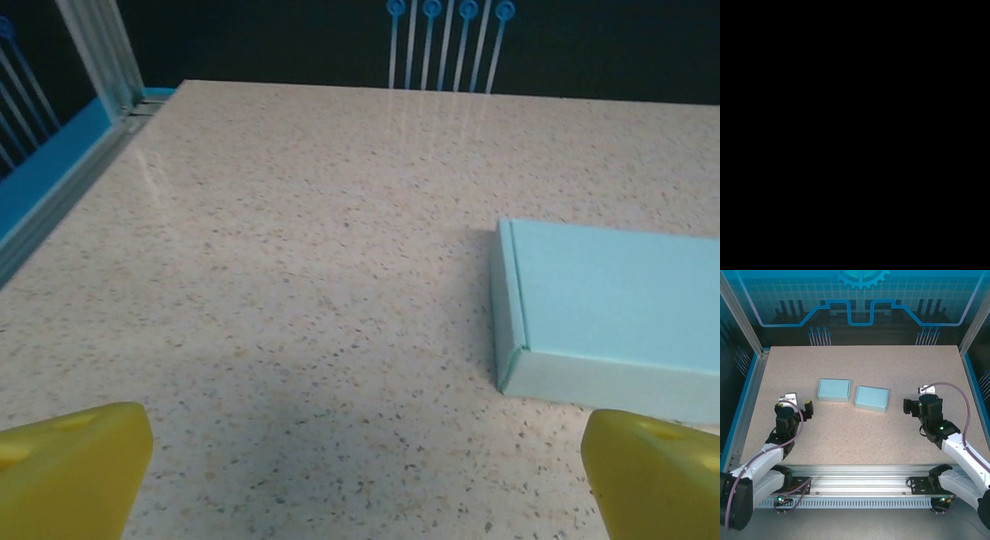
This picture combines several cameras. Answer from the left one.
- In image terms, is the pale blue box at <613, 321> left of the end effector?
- Nope.
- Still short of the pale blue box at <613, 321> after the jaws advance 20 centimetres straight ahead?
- Nope.
